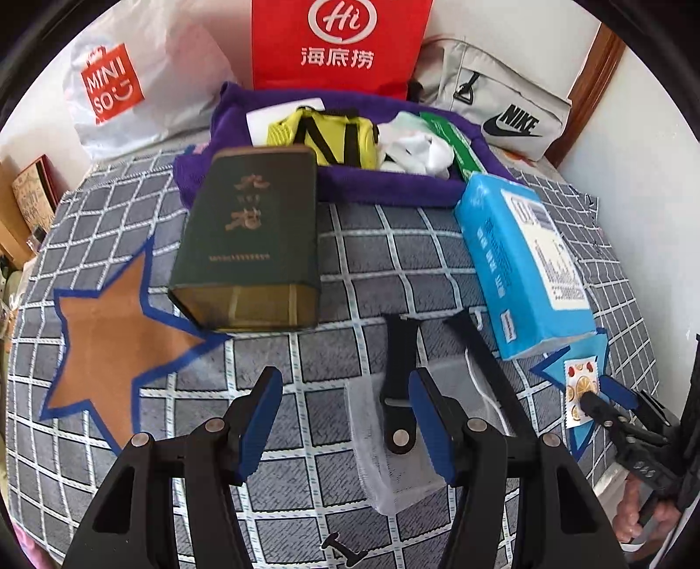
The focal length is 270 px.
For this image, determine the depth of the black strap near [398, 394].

The camera is 16.2 centimeters from the black strap near [398, 394].

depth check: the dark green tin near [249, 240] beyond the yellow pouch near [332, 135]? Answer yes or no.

No

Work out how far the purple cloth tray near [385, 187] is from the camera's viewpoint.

21.4 centimeters.

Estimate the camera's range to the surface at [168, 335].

Around 15.5 centimeters.

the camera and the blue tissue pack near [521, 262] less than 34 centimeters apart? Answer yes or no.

Yes

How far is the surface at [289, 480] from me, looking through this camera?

Depth: 12.8 centimeters.

